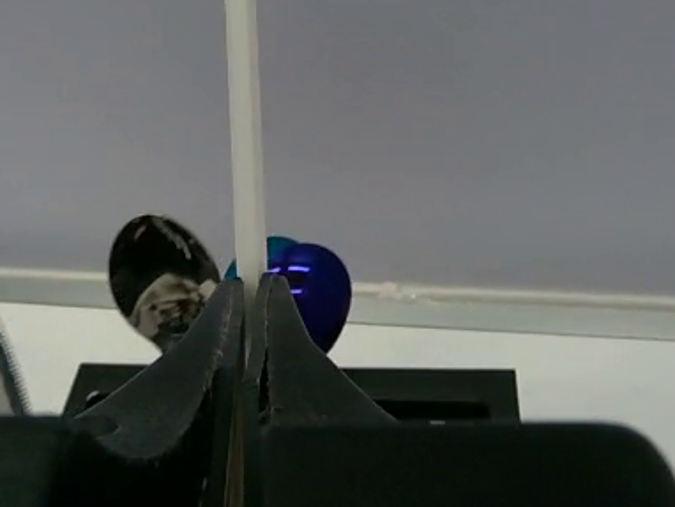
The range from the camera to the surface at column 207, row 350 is 4.0 in.
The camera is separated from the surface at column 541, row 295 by 18.1 in.
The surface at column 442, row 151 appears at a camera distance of 15.1 in.
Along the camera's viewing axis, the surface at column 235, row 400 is 3.4 in out.
